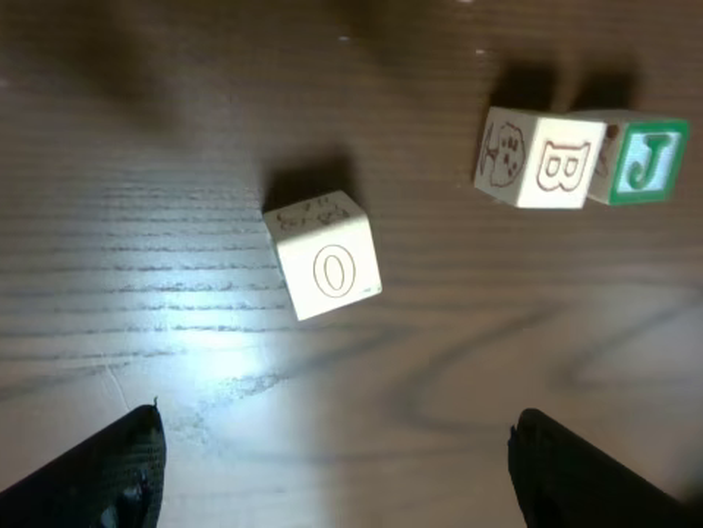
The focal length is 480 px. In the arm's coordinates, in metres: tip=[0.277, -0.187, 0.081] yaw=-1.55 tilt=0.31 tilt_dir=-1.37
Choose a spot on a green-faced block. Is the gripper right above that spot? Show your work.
Green-faced block: at (646, 138)
Where the gripper would land: (261, 261)
Error right in the image ≈ 0.132 m
Error up in the image ≈ 0.045 m
Image right, in the arm's axes = (cos(yaw), sin(yaw)) = (cos(-1.55), sin(-1.55)) = (0.021, -1.000)
Image up, in the arm's axes = (-sin(yaw), cos(yaw)) = (1.000, 0.021)
Move = error right × image right + error up × image up = 0.132 × (0.021, -1.000) + 0.045 × (1.000, 0.021) = (0.048, -0.131) m
Goal = tip + move = (0.277, -0.187) + (0.048, -0.131) = (0.325, -0.318) m
Distance to move = √(0.048² + (-0.131)²) = 0.140 m
Lined up (within 0.02 m)? 0.140 ≥ 0.02, so no
